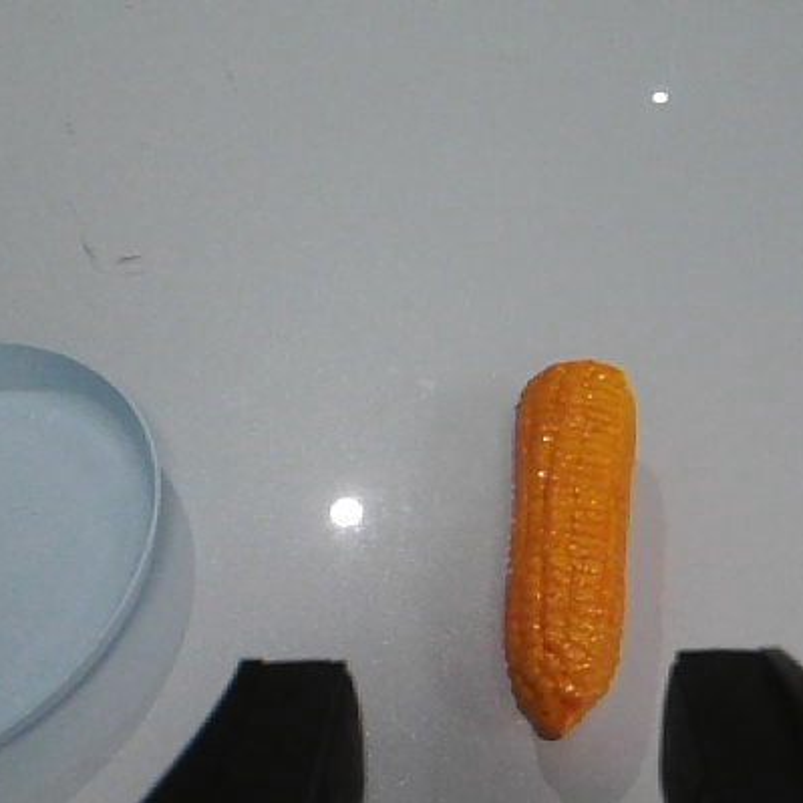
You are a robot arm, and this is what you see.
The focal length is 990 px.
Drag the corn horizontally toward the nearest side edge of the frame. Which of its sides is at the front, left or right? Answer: Right.
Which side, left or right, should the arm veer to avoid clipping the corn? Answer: Left.
